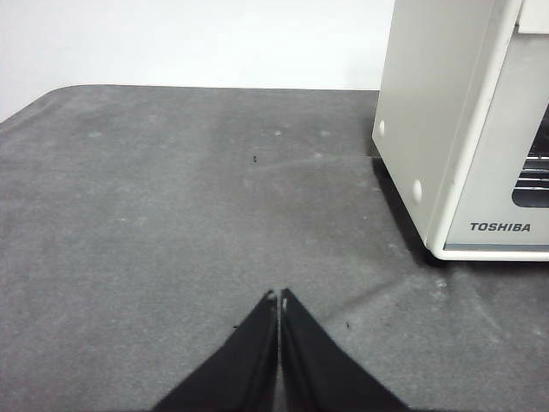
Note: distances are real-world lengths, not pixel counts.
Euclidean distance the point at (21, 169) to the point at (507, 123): 0.454 m.
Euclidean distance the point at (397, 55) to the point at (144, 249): 0.274 m.
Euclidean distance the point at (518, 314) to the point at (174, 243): 0.260 m.
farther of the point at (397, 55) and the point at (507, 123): The point at (397, 55).
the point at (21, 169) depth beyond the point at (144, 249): 0.109 m.
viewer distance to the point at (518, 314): 0.269 m.
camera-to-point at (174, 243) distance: 0.327 m.
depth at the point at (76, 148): 0.475 m.
